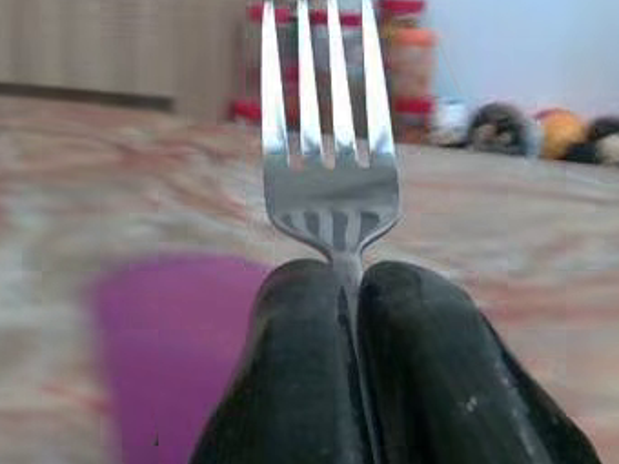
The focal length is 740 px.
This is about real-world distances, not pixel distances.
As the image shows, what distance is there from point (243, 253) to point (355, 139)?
36.9 centimetres

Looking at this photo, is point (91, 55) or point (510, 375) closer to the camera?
point (510, 375)

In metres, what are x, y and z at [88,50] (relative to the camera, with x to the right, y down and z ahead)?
(-0.312, -0.255, 1.006)

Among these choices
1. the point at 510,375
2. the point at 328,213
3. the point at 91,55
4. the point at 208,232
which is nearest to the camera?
the point at 510,375

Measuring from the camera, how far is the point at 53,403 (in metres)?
0.322

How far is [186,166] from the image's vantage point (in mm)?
710

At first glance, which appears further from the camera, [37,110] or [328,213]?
[37,110]

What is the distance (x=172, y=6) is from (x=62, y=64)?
189 mm

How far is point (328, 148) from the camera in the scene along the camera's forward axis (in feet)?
0.443

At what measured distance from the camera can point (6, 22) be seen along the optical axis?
101.5 centimetres

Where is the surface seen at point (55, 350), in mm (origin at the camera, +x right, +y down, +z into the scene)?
(-130, 60, 363)

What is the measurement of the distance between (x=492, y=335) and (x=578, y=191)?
2.413 ft

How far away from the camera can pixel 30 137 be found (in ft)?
2.578

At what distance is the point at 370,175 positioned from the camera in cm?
12.8

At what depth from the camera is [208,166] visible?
71.4cm

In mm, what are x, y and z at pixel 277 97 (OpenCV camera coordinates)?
(-7, -26, 141)

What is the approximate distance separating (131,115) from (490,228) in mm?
456

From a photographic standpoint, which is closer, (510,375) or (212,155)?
(510,375)

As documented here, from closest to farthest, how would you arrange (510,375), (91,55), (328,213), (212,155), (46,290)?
(510,375) < (328,213) < (46,290) < (212,155) < (91,55)

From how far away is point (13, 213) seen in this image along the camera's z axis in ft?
1.773

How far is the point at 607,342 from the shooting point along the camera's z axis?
1.399ft

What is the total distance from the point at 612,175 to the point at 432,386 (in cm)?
85.2
